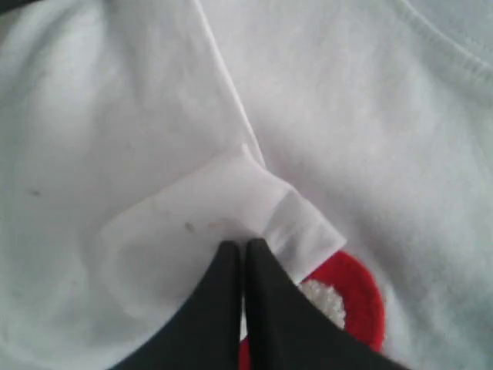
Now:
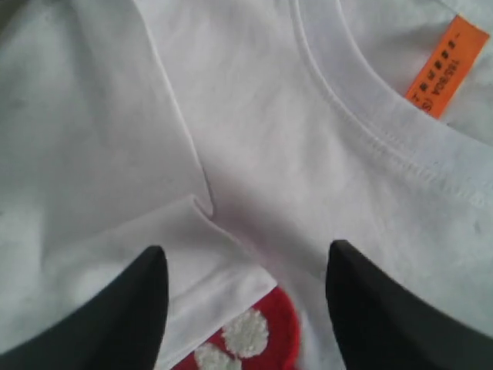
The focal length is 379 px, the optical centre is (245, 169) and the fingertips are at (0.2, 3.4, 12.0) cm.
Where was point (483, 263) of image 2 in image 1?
out of view
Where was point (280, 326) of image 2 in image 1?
[359, 304]
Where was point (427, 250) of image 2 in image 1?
out of view
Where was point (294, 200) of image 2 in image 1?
[366, 152]
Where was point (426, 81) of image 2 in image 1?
out of view
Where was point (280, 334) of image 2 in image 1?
[359, 314]
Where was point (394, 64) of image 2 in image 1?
out of view
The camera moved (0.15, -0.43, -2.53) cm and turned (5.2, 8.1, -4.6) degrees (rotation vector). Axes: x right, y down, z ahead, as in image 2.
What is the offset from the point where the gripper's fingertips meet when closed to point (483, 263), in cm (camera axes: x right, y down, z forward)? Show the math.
In image 1: out of view, so can't triangulate
Depth ≈ 13.1 cm
Right of the camera = (x - centre x) * depth / focal length = (483 - 245) * 13.1 / 379 = 8.2 cm
Down from the camera = (y - centre y) * depth / focal length = (263 - 169) * 13.1 / 379 = 3.2 cm
Offset = (right, down, depth) - fingertips = (8.2, 3.2, 13.1) - (0.2, 3.4, 12.0) = (8.0, -0.2, 1.1) cm
Between the fingers? no
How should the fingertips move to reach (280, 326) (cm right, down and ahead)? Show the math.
In image 1: (359, 304)
Lens distortion: small
Without the rotation = (359, 304) rotated by (-5.2, -8.1, 4.6) degrees = (293, 346)
Shift in y = 346 - 326 = 20 px
Pixels from centre = 346 - 169 = 177 px
Depth = (focal length * move down - pixels from centre * move ahead) / shift = (379 * (-0.43) - 177 * (-2.53)) / 20 = (-162.97 - (-447.81)) / 20 = 284.84 / 20 = 14.2 cm
Right of the camera = (x - centre x) * depth / focal length = (280 - 245) * 14.2 / 379 = 1.3 cm
Down from the camera = (y - centre y) * depth / focal length = (326 - 169) * 14.2 / 379 = 5.9 cm
Offset = (right, down, depth) - fingertips = (1.3, 5.9, 14.2) - (0.2, 3.4, 12.0) = (1.1, 2.5, 2.2) cm
Between the fingers? no
